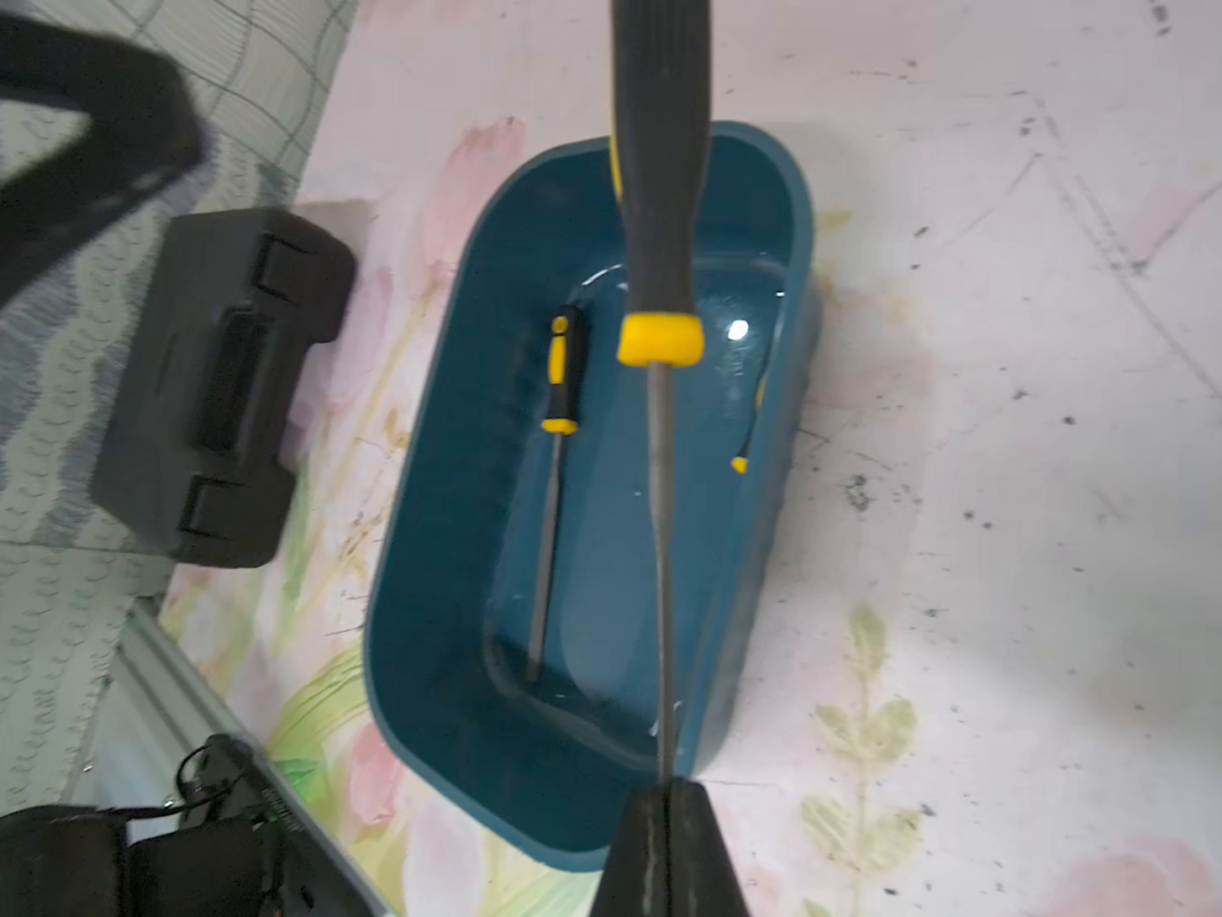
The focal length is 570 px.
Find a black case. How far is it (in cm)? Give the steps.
Pixel: (255, 275)
Edges: (172, 556), (271, 208)
Apparent span = sqrt((271 - 172)^2 + (556 - 208)^2) = 362 px
Actual span: about 22.4 cm
Distance = focal length * actual span / apparent span = 570 * 22.4 / 362 = 35.3 cm
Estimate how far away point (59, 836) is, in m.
0.26
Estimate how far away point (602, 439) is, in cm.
28.3
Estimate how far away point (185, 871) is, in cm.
30.5
